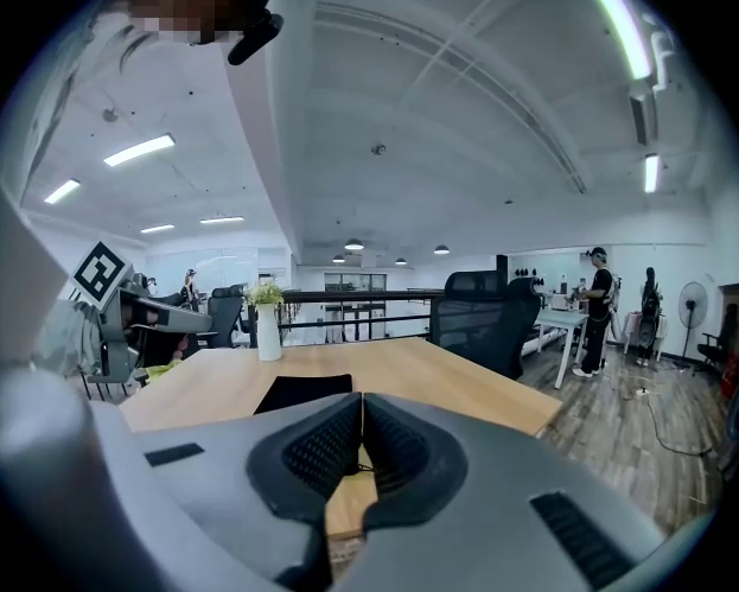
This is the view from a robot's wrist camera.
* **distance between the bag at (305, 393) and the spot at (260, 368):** 10.5 inches.
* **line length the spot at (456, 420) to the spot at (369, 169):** 156.9 inches.
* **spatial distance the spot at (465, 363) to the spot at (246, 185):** 195.5 inches.
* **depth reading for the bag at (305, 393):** 17.3 inches.
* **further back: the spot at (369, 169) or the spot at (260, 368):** The spot at (369, 169).
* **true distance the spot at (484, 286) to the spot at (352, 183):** 146.6 inches.
